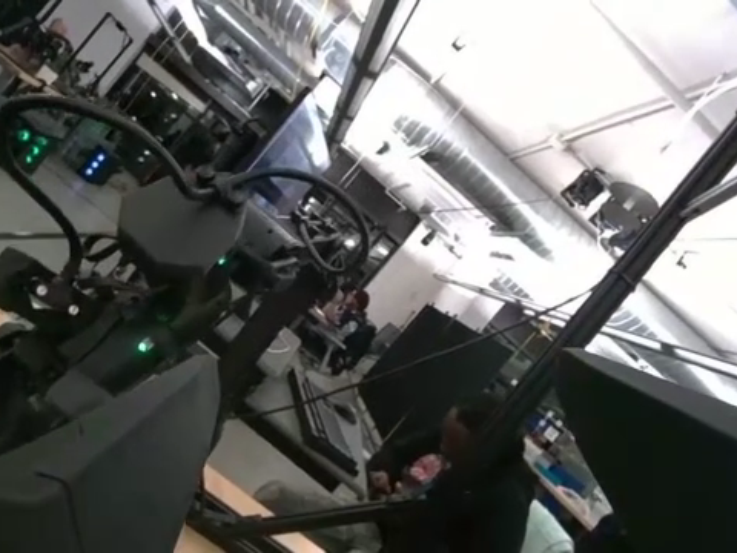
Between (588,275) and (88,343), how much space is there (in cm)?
538.7

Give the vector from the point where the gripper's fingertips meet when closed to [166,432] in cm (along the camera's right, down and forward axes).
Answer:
(-3.6, 0.5, -3.0)

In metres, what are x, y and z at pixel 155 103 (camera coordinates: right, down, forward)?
(-2.309, -1.875, 5.251)

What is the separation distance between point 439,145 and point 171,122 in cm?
290.3

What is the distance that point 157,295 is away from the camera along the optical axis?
0.308 m

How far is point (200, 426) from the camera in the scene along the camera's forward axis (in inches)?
3.65

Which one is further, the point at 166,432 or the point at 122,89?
the point at 122,89

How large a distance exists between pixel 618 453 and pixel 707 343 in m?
5.626

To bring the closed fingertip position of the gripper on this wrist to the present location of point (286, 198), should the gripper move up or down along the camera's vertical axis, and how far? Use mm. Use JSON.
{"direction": "up", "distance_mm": 249}

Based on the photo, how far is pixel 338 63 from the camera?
4678 millimetres

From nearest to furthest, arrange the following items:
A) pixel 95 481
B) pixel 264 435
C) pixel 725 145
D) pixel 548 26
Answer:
pixel 95 481
pixel 725 145
pixel 264 435
pixel 548 26

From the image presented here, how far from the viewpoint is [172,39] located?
5138 millimetres

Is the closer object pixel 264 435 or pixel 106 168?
pixel 264 435

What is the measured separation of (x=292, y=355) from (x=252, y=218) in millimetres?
1203

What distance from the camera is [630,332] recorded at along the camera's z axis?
15.622ft

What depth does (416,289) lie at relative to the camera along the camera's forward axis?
5.598m

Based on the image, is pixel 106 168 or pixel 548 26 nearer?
pixel 548 26

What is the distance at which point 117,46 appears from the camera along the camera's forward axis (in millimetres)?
4942

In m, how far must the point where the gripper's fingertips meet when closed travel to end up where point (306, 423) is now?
1.134

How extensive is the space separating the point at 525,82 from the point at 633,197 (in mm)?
1597

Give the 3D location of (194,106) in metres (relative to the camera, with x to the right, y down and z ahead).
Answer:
(-1.903, -1.850, 5.310)

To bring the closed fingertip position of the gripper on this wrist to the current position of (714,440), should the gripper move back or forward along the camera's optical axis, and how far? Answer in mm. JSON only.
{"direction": "back", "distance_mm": 41}

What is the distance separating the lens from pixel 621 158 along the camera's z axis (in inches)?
150.00

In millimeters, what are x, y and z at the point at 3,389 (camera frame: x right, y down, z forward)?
(-239, 74, 308)

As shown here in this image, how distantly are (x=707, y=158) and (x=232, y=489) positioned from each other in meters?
0.937

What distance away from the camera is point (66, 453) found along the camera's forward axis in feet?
0.201

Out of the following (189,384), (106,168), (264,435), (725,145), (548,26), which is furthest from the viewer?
(106,168)
